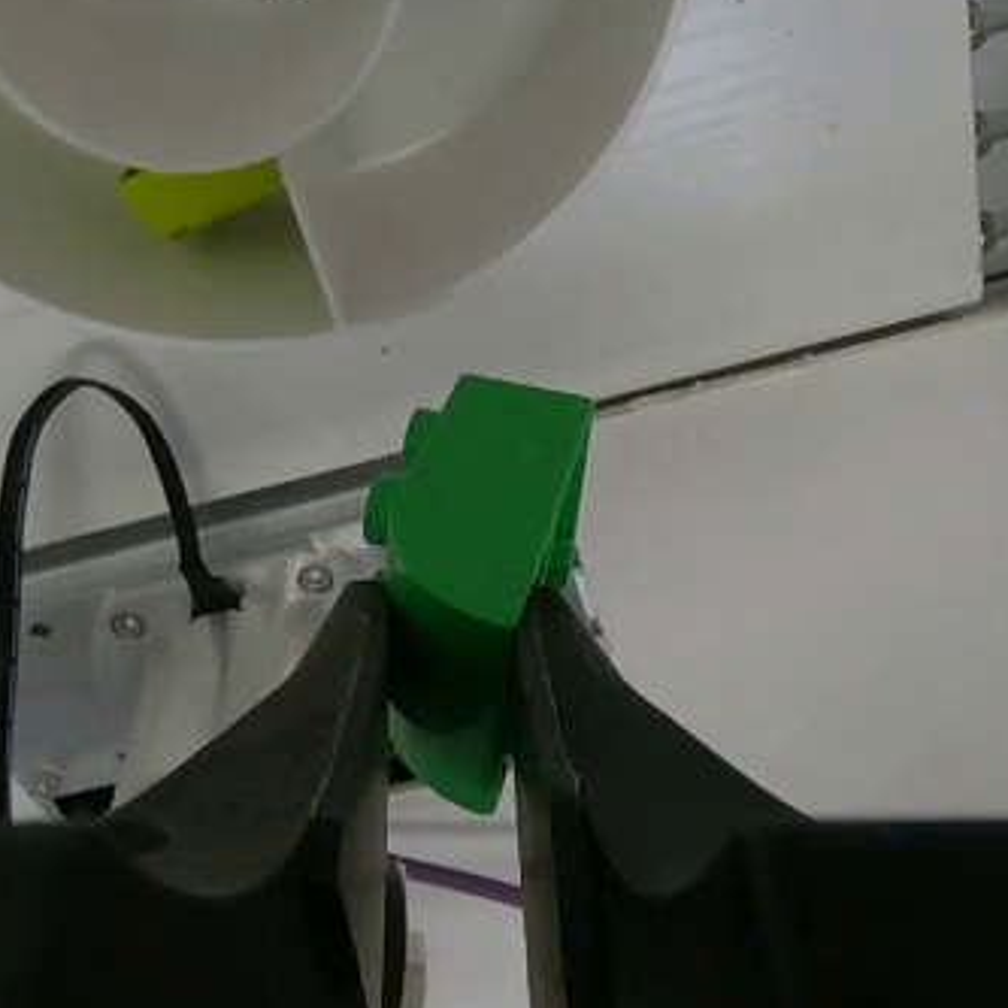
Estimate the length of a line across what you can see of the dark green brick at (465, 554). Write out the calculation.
True size: about 5.0 cm
Edge pixels: (422, 781), (499, 379)
Size in the image = sqrt((499 - 422)^2 + (781 - 379)^2) = 409 px
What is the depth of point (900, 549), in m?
0.36
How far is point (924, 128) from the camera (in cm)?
29.6
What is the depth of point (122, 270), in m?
0.22
